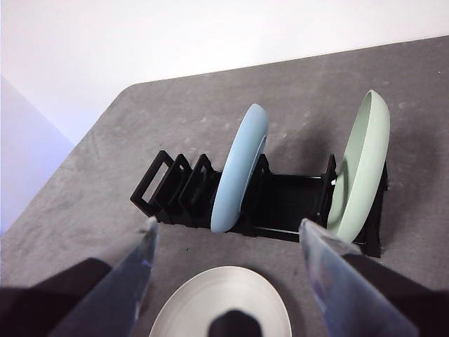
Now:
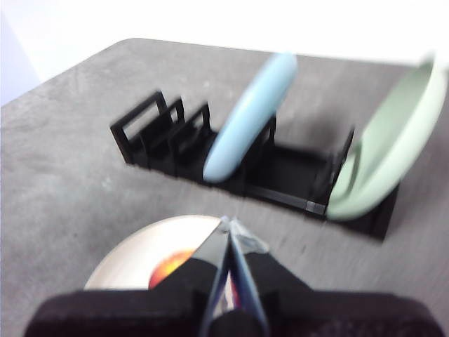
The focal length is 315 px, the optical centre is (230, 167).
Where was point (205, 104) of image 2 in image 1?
[203, 154]
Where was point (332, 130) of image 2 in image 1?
[323, 141]
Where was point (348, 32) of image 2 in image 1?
[321, 31]
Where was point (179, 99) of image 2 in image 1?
[181, 154]
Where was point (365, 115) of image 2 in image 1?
[352, 118]
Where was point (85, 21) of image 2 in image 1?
[87, 80]
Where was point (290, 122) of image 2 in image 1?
[283, 143]
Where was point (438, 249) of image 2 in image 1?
[432, 252]
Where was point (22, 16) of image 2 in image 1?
[33, 89]
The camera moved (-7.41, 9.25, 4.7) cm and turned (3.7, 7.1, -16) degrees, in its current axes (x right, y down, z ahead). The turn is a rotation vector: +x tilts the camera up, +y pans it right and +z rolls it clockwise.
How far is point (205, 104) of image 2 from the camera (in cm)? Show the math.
Same point in image 1: (203, 154)
Lens distortion: small
With the camera's turn undone = (203, 154) rotated by (-3.7, -7.1, 16) degrees = (166, 162)
Disparity in y = 162 − 104 = 58 px
Pixels from centre = 162 − 167 = -5 px
Depth = (focal length × move down − pixels from centre × move ahead) / disparity = (315 × 9.25 − (-5) × 4.7) / 58 = (2913.75 − (-23.5)) / 58 = 2937.25 / 58 = 50.6 cm
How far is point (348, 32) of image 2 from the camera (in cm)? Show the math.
Same point in image 1: (321, 31)
Lens distortion: small
With the camera's turn undone = (321, 31) rotated by (-3.7, -7.1, 16) degrees = (308, 81)
Disparity in y = 81 − 32 = 49 px
Pixels from centre = 81 − 167 = -86 px
Depth = (focal length × move down − pixels from centre × move ahead) / disparity = (315 × 9.25 − (-86) × 4.7) / 49 = (2913.75 − (-404.2)) / 49 = 3317.95 / 49 = 67.7 cm
